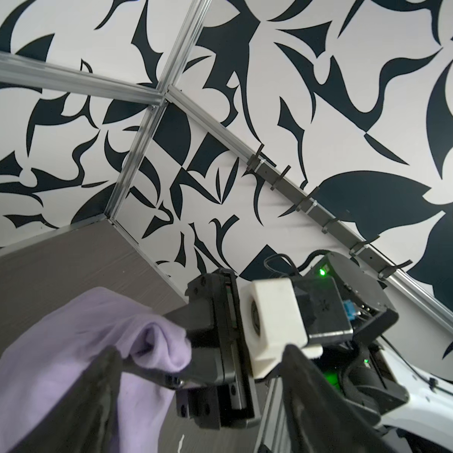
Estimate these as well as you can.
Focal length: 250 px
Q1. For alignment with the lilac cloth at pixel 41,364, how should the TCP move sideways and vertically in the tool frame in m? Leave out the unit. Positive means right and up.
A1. -0.100, -0.066

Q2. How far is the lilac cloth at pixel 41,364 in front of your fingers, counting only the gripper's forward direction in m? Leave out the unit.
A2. 0.046

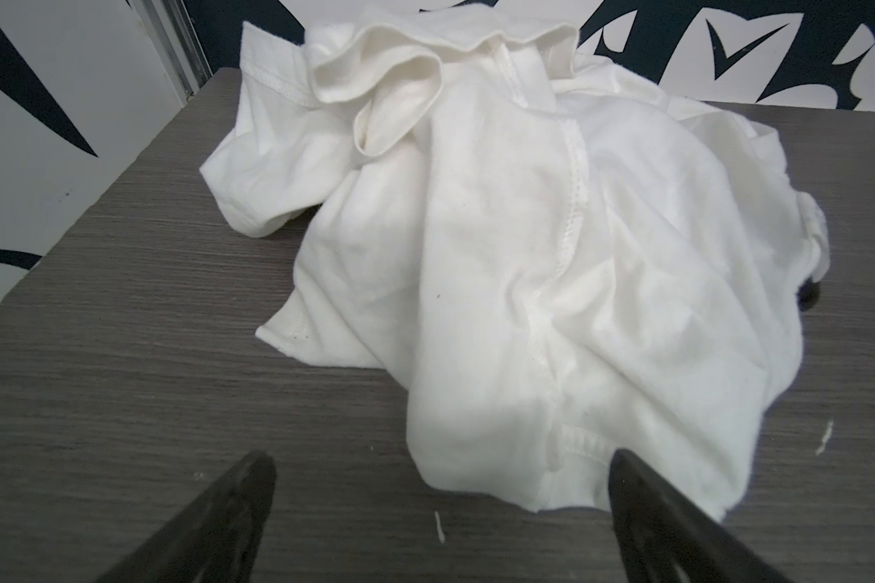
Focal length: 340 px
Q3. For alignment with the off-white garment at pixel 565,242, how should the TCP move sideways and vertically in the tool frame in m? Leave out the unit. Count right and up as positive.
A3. 0.046, 0.044

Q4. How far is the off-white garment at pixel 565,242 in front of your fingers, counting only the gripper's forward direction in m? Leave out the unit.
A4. 0.050

